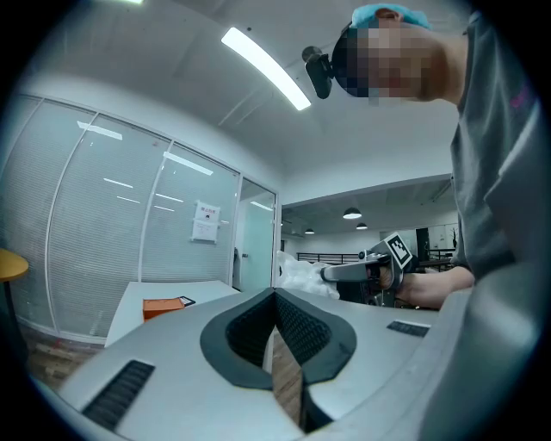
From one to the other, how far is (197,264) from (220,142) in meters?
1.793

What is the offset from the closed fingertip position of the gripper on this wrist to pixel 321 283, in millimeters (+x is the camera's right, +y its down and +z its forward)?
(64, 49, 81)

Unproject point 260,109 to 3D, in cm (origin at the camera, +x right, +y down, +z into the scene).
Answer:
(-29.9, -204.6, 197.7)

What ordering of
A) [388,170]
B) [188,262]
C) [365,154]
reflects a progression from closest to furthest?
[188,262] < [388,170] < [365,154]

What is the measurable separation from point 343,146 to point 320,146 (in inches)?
18.97

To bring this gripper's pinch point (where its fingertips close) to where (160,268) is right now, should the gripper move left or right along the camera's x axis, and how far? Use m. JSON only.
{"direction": "left", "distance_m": 1.227}

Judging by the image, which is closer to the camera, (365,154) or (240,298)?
(240,298)

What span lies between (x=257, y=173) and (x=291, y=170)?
892 mm

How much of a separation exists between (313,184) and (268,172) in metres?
0.941

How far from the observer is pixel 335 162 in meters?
2.188

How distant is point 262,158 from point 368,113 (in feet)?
7.435

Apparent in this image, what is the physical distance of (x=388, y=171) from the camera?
1.547 metres

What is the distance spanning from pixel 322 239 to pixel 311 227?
0.760m

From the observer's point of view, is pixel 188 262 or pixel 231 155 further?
pixel 231 155

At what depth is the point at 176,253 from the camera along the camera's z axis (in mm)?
1207

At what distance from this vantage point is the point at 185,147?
1.350 meters

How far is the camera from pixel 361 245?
512.8cm

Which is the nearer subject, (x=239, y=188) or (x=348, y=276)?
(x=348, y=276)

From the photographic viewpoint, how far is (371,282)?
0.631ft

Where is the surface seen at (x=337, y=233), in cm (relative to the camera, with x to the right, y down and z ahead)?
(274.7, 62.7, 558.6)

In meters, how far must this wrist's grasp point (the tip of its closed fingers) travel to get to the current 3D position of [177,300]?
0.964

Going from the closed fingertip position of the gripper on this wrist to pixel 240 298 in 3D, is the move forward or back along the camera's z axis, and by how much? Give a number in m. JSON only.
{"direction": "back", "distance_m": 0.024}

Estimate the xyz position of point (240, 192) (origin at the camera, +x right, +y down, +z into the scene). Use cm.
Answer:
(-56.0, -43.1, 196.3)

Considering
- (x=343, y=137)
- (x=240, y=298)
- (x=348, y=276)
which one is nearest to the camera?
(x=240, y=298)

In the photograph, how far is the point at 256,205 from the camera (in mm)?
2456

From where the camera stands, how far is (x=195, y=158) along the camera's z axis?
1468mm

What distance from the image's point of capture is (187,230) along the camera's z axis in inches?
52.67
